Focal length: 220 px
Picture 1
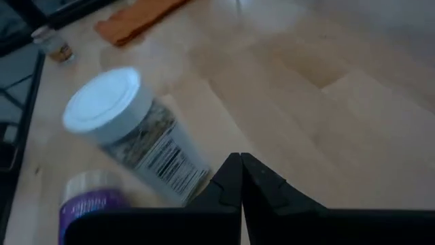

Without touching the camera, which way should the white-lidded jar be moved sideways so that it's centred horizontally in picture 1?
Right
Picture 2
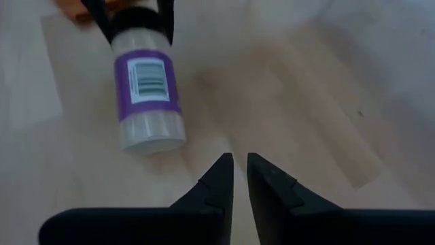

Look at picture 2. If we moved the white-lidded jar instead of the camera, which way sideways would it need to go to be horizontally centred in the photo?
Right
